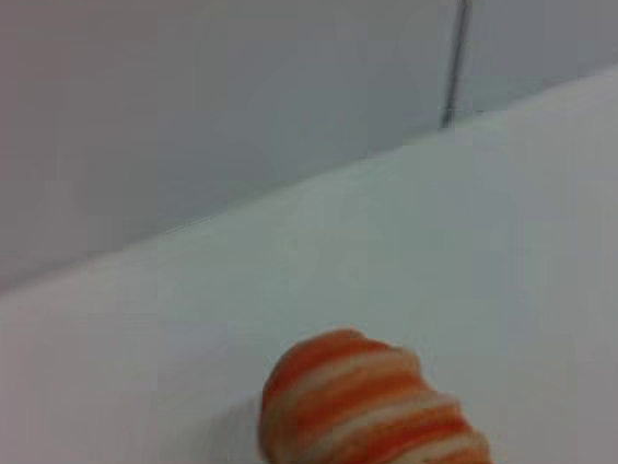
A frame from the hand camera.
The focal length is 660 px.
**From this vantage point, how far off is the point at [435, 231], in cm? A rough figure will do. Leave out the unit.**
35

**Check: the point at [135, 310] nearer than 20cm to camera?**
No.

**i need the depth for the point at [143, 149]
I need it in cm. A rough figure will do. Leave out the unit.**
31

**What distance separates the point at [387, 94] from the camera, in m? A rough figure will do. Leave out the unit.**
0.35

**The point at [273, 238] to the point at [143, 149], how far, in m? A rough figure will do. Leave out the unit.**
0.08

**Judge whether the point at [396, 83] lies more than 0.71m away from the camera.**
No.

